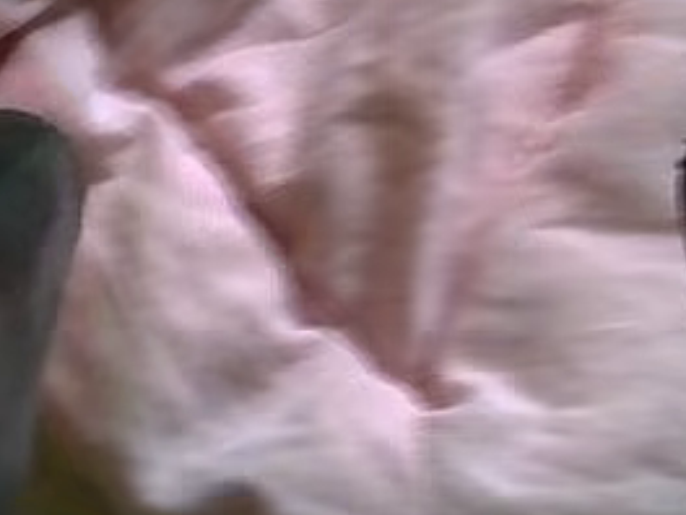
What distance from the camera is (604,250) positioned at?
0.163 m

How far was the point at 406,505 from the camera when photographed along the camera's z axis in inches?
5.99

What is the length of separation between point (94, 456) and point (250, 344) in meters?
0.028

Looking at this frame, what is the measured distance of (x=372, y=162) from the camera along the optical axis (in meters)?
0.166

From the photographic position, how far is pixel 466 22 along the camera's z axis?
0.171m

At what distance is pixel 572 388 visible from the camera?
158mm

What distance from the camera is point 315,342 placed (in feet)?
0.520

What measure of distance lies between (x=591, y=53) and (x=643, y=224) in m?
0.030

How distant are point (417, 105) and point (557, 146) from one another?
2.4cm

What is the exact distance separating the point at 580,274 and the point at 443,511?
41 millimetres

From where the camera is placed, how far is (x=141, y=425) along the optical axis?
0.505 feet

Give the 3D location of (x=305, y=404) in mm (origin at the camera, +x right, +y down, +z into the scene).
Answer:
(-6, 21, 155)

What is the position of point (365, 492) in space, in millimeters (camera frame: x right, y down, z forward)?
(3, 33, 152)

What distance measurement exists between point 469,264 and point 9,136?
8.7 cm

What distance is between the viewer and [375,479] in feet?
0.501

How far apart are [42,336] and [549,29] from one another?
108 mm

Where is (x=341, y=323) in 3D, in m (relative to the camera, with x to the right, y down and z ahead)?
(0.000, 0.010, 0.160)

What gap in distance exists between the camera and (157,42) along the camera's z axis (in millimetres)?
167
